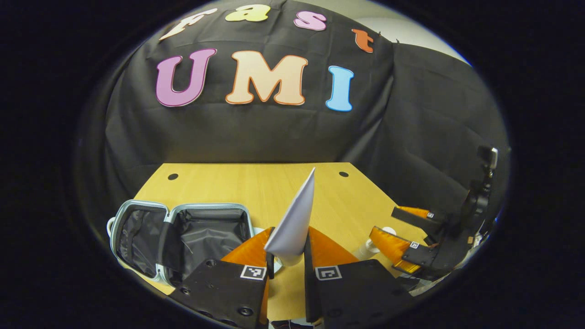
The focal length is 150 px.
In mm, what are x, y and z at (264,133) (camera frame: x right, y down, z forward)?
(-127, -179, 661)

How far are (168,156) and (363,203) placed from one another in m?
0.965

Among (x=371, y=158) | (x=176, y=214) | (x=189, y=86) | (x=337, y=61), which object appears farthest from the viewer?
(x=371, y=158)

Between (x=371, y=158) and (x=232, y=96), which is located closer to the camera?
(x=232, y=96)

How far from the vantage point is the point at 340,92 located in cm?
64.0

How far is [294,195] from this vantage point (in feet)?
1.753

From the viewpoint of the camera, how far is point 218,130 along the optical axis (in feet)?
1.914

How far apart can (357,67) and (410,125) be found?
1.622 ft

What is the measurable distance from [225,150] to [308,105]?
469 millimetres

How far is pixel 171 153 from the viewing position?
567 mm

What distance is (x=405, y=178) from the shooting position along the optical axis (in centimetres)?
70.2

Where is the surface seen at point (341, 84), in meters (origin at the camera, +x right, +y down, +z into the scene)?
(0.257, -0.485, 0.614)

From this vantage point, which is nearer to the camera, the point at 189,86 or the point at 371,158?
the point at 189,86

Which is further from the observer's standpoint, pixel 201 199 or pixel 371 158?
pixel 371 158

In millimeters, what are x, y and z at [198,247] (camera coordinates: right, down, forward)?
(-231, 228, 256)

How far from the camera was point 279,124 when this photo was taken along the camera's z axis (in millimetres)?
657

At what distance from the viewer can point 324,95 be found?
63.3 centimetres

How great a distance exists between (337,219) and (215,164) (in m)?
0.620

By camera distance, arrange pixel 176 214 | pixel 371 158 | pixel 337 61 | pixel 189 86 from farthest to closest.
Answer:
1. pixel 371 158
2. pixel 337 61
3. pixel 189 86
4. pixel 176 214

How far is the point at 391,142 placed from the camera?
0.788 metres

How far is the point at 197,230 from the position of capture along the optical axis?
29.9 cm

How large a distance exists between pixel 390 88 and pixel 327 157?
28.18 inches

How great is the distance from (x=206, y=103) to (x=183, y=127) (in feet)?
0.548
